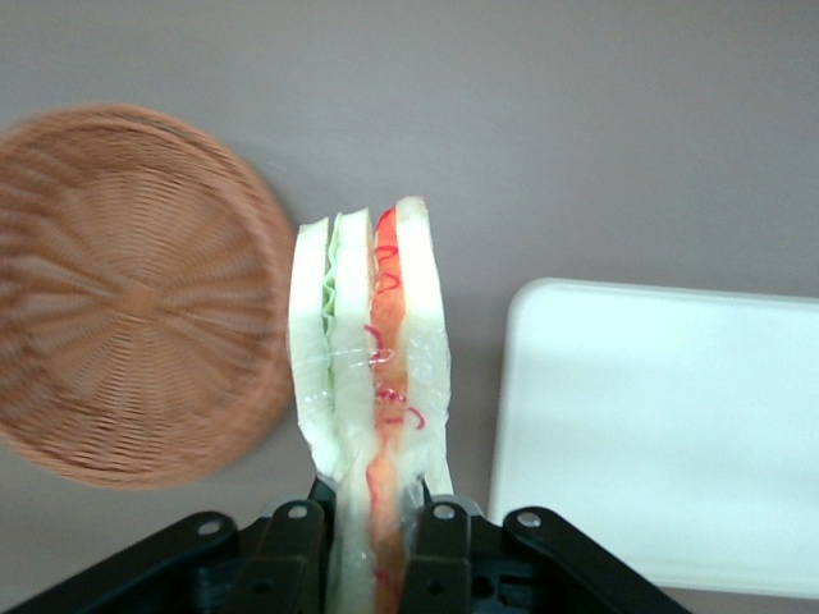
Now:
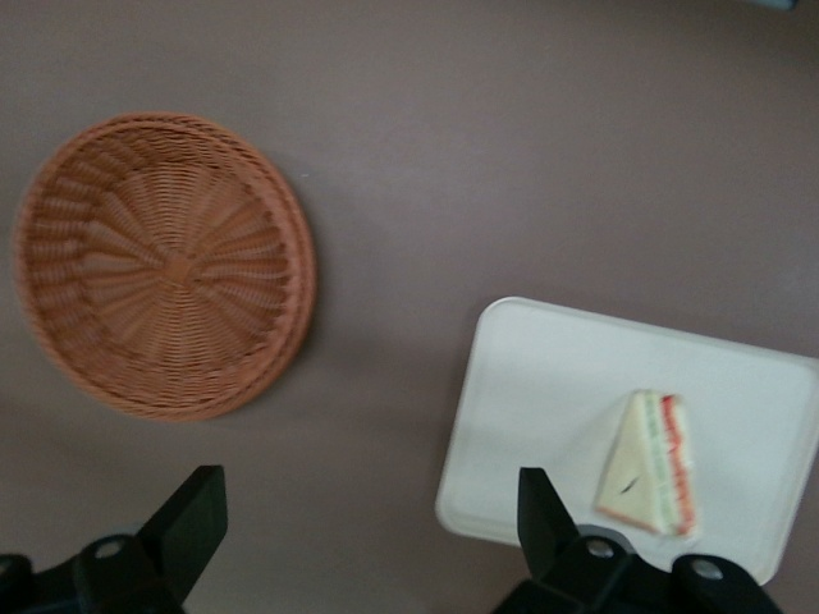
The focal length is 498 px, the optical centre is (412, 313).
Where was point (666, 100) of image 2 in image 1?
[705, 16]
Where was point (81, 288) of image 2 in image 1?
[24, 338]
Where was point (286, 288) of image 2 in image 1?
[271, 306]
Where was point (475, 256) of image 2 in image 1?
[497, 237]
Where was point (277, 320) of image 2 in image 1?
[265, 346]
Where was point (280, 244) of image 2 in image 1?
[260, 255]
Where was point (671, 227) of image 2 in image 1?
[729, 170]
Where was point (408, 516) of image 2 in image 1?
hidden
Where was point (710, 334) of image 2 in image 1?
[792, 293]
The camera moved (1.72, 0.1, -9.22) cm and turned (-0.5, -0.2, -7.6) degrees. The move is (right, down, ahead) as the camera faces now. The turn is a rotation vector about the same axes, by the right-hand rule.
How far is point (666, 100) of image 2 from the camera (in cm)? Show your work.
Match in image 1: (705, 16)
Lens distortion: small
Without the rotation = (705, 16) rotated by (0.5, 0.2, 7.6) degrees = (746, 51)
Disparity in x = 746 - 666 = 80 px
Pixels from centre = 746 - 412 = 334 px
Depth = (focal length * move right - pixels from centre * move ahead) / disparity = (498 * 1.72 - 334 * (-9.22)) / 80 = (856.56 - (-3079.48)) / 80 = 3936.04 / 80 = 49.2 cm
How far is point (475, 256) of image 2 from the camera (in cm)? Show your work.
Match in image 1: (497, 237)
Lens distortion: small
Without the rotation = (497, 237) rotated by (0.5, 0.2, 7.6) degrees = (509, 245)
Disparity in x = 509 - 475 = 34 px
Pixels from centre = 509 - 412 = 97 px
Depth = (focal length * move right - pixels from centre * move ahead) / disparity = (498 * 1.72 - 97 * (-9.22)) / 34 = (856.56 - (-894.34)) / 34 = 1750.9 / 34 = 51.5 cm
